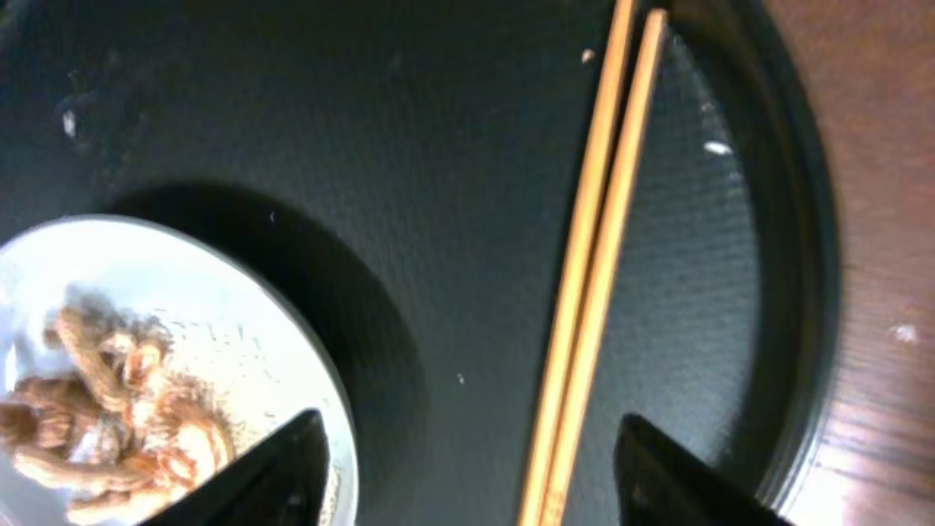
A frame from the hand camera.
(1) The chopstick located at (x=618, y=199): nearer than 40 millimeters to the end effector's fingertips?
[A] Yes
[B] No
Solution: B
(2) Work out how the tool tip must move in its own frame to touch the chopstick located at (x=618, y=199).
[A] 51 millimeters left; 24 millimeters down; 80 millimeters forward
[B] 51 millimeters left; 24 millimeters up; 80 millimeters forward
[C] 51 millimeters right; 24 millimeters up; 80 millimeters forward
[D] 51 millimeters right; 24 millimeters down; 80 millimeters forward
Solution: C
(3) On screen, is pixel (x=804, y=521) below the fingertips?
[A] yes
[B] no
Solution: A
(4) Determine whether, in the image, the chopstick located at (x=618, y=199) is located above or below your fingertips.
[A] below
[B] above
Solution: B
